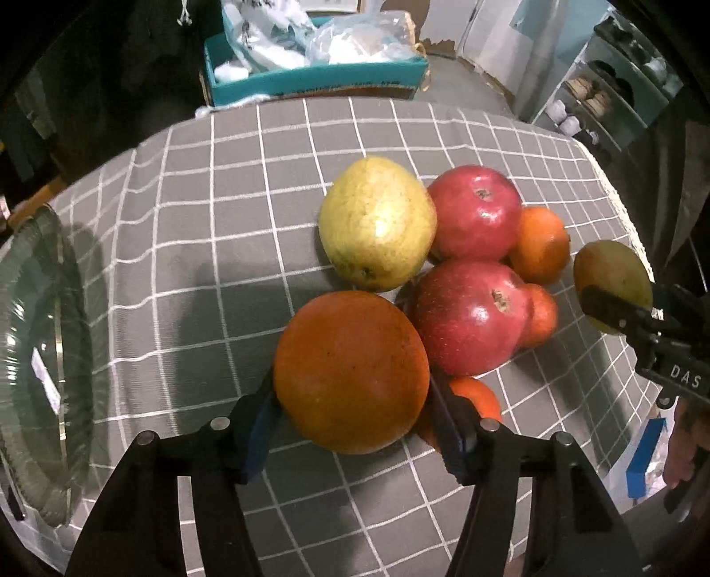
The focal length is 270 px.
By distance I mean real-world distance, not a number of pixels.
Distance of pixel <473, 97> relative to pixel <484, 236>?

52.5 in.

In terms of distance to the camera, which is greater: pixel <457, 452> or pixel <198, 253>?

Pixel <198, 253>.

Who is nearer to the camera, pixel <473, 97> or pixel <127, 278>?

Pixel <127, 278>.

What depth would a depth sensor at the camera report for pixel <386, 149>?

8.1 in.

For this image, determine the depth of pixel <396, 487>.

5.1 in.

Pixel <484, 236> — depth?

5.7 in.

